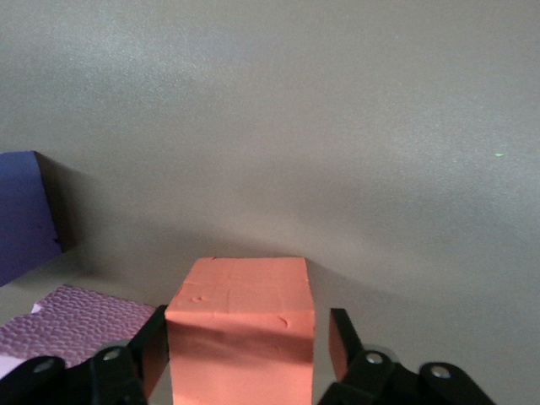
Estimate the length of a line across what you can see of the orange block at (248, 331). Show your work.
Physical size: about 6.0 cm
Endpoints: (168, 331), (313, 331)
Size in pixels = 313 - 168 = 145 px
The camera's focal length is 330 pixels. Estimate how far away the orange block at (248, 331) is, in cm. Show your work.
Distance = focal length * physical size / size in pixels = 330 * 6.0 / 145 = 13.7 cm
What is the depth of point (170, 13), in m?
0.162
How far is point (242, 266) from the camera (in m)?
0.177
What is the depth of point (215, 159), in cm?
17.7
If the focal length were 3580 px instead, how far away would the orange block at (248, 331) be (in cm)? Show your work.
Distance = focal length * physical size / size in pixels = 3580 * 6.0 / 145 = 148.1 cm
